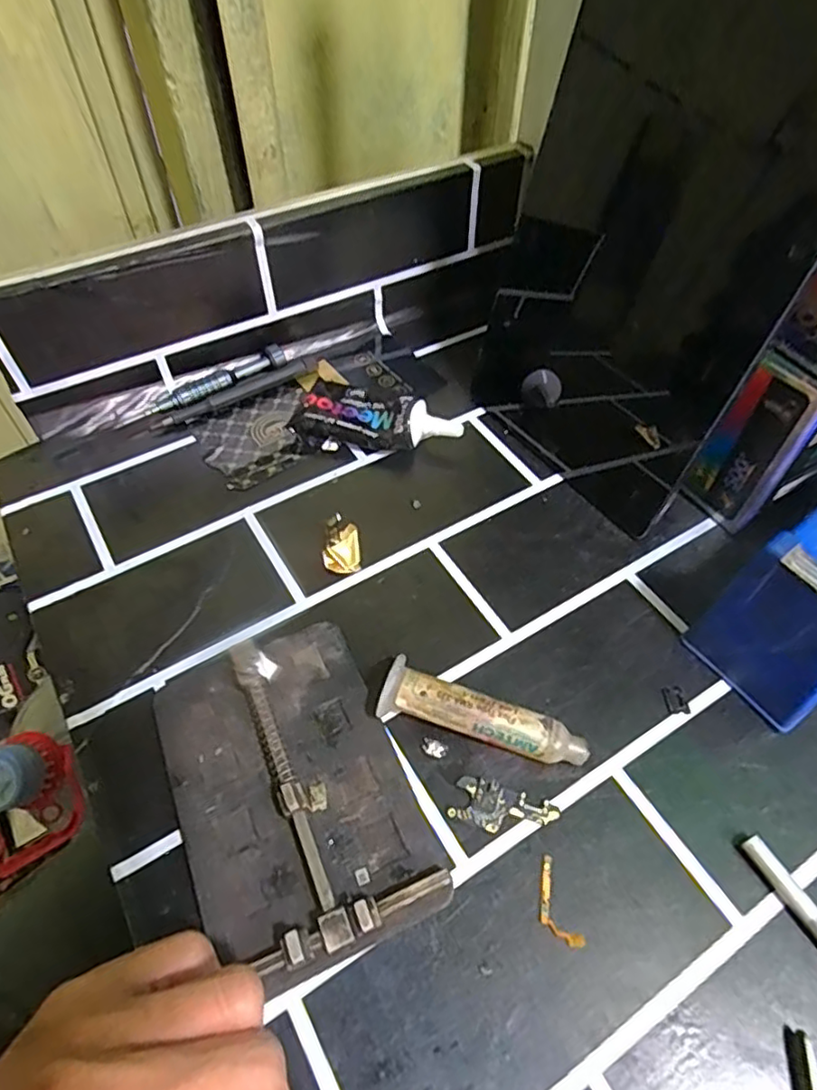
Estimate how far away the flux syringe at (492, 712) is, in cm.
26.8
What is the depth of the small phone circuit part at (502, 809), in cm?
25.7
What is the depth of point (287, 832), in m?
0.24
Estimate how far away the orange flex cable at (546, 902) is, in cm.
23.7
